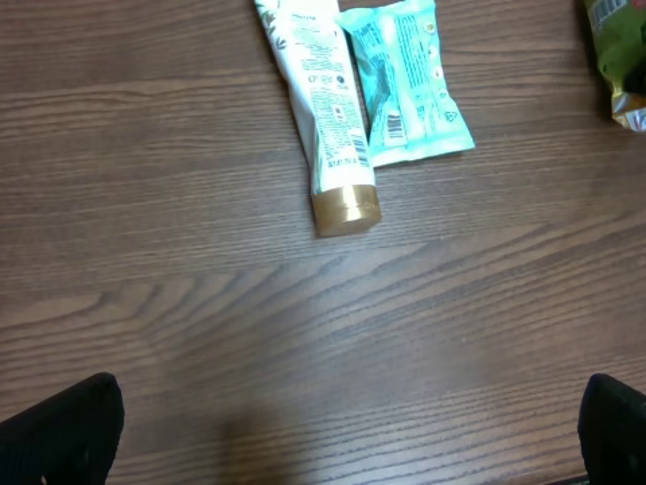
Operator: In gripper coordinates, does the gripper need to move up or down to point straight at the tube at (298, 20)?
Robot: up
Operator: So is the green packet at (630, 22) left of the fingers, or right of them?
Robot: right
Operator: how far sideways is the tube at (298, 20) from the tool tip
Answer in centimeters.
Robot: 3.5 left
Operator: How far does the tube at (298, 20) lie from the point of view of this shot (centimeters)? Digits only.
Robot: 33.3
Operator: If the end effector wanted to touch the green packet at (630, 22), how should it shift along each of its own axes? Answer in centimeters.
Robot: 23.0 right; 7.9 up; 32.0 forward
